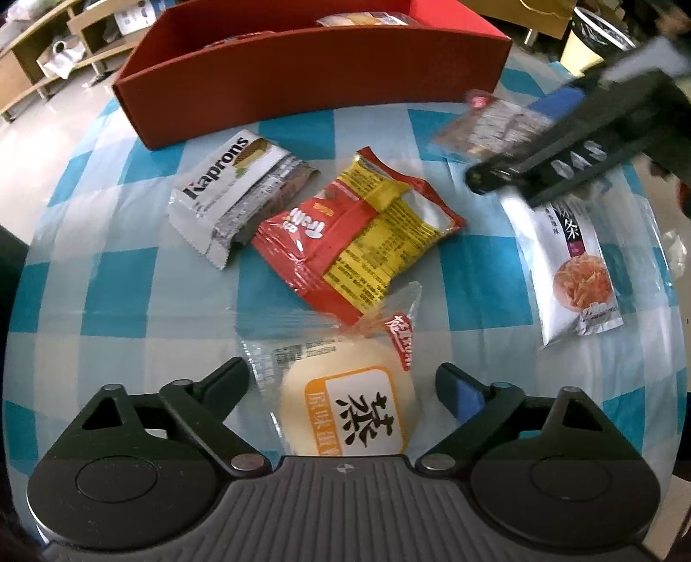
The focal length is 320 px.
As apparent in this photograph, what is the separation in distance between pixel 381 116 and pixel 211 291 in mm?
166

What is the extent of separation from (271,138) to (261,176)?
53mm

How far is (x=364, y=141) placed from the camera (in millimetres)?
198

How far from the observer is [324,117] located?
0.676ft

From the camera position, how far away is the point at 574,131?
0.087m

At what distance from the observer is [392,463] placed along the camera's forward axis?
0.060 meters

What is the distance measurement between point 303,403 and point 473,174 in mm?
145

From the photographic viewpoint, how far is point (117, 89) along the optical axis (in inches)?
5.33

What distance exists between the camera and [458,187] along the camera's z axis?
0.188 m

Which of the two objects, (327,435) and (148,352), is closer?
(327,435)

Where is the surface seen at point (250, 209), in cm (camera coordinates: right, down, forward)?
(-4.9, -4.3, 15.9)

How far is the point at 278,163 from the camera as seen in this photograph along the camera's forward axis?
16.8 cm

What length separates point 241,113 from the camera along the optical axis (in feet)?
0.630

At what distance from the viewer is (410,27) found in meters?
0.152

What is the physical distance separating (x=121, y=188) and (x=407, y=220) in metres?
0.201

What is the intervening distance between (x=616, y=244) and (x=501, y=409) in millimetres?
206

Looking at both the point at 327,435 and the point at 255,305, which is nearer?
the point at 327,435

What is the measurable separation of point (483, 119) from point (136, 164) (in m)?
0.246

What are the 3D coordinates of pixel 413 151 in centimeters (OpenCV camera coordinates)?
(4.5, -9.3, 19.7)

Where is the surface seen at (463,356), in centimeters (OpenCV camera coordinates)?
(6.0, 3.3, 15.5)

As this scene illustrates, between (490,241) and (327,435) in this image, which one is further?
(490,241)
